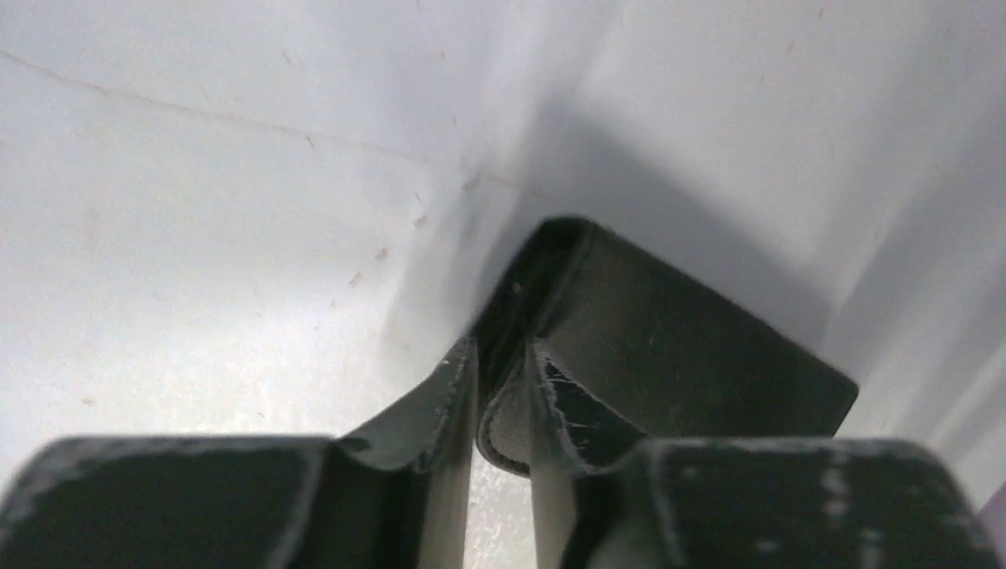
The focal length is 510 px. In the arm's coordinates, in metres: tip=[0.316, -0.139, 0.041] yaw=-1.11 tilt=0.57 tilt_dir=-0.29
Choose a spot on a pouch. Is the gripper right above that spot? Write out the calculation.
Pouch: pixel (688, 357)
Spot straight below the gripper: (463, 300)
Gap right in the picture ≈ 0.096 m
Gap up in the picture ≈ -0.043 m
Picture right, in the arm's axes = (cos(yaw), sin(yaw)) = (cos(-1.11), sin(-1.11)) = (0.445, -0.896)
Picture up, in the arm's axes = (-sin(yaw), cos(yaw)) = (0.896, 0.445)
Move = gap right × picture right + gap up × picture up = 0.096 × (0.445, -0.896) + (-0.043) × (0.896, 0.445) = (0.004, -0.105) m
Target = tip + move = (0.316, -0.139) + (0.004, -0.105) = (0.320, -0.244) m
Length of the move = √(0.004² + (-0.105)²) = 0.105 m
Lined up (within 0.02 m)? 0.105 ≥ 0.02, so no
